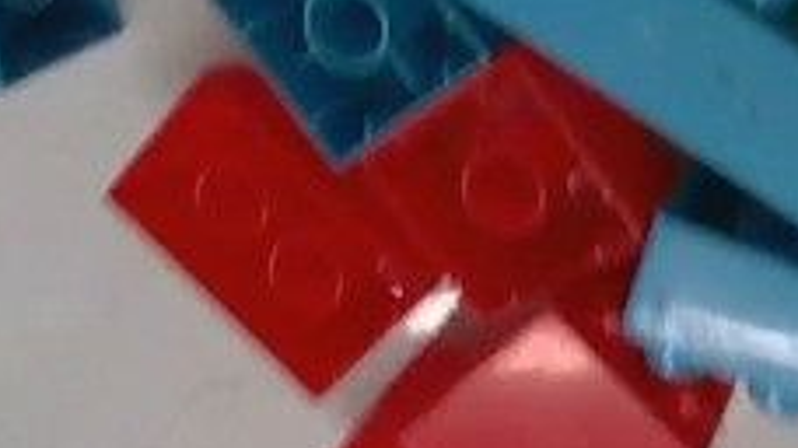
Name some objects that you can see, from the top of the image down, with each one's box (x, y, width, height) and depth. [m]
1. red toy brick: [357, 46, 325, 266], 0.195 m
2. red toy brick: [108, 66, 333, 326], 0.213 m

